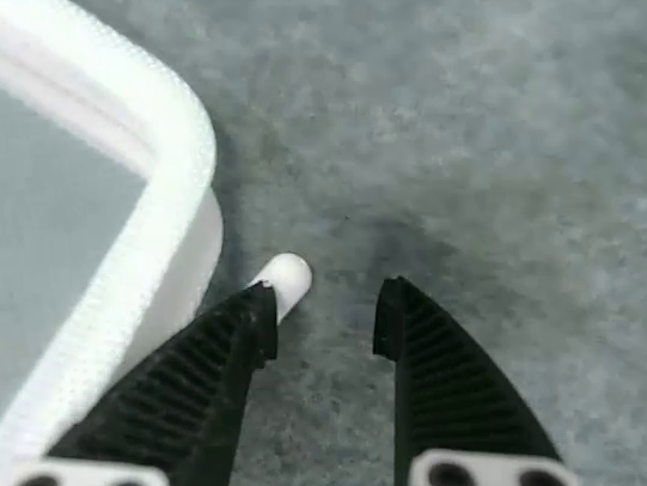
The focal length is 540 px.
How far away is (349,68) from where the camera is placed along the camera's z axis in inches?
4.23

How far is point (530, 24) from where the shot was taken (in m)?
0.10

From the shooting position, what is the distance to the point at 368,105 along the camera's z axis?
11.1 cm

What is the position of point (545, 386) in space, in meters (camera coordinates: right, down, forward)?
(0.058, 0.037, 0.144)

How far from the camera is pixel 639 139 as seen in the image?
113mm

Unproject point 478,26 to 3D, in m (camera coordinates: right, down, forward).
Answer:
(0.030, -0.041, 0.104)

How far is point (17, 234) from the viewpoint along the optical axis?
0.12 metres

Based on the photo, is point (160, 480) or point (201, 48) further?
point (201, 48)

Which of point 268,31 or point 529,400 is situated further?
point 529,400

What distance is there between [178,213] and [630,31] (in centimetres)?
9.5

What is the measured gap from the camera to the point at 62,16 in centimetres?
10.1

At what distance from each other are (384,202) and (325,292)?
2.7 cm

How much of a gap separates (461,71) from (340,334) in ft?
0.23

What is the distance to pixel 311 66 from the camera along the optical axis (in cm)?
10.8

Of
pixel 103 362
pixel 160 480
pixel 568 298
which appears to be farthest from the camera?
pixel 568 298

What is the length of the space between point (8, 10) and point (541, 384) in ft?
0.48

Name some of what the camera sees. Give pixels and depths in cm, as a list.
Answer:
- pen [284,274]: 12.7 cm

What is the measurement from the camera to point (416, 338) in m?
0.10
